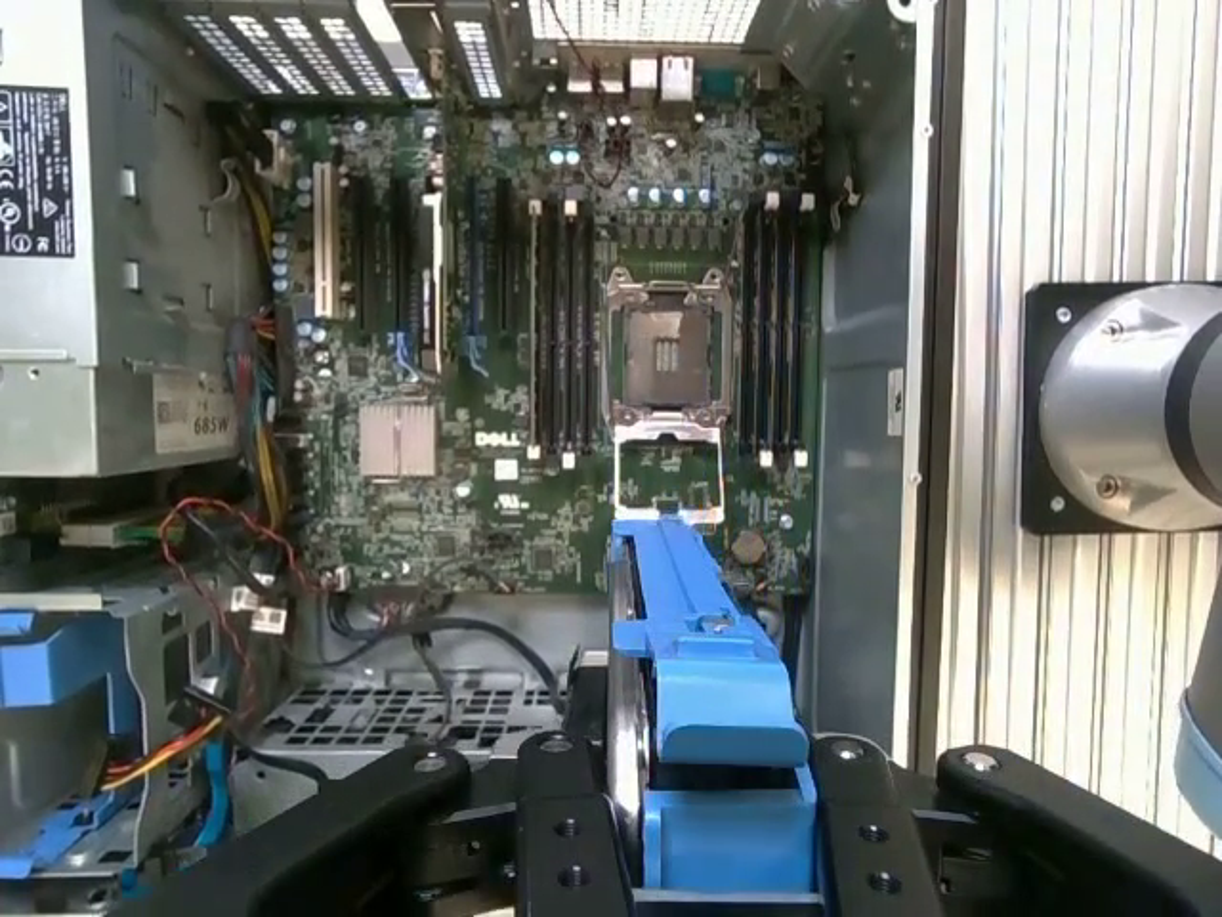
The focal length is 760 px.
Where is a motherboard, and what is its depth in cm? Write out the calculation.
Position in the image: (554, 323)
Edges: (294, 341), (816, 341)
Size in the image = 816 − 294 = 522 px
Actual size ≈ 31.2 cm
Distance from the camera = focal length × actual size / size in the image = 760 × 31.2 / 522 = 45.4 cm
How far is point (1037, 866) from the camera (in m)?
0.100
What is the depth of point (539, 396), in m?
0.459
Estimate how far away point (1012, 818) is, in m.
0.102
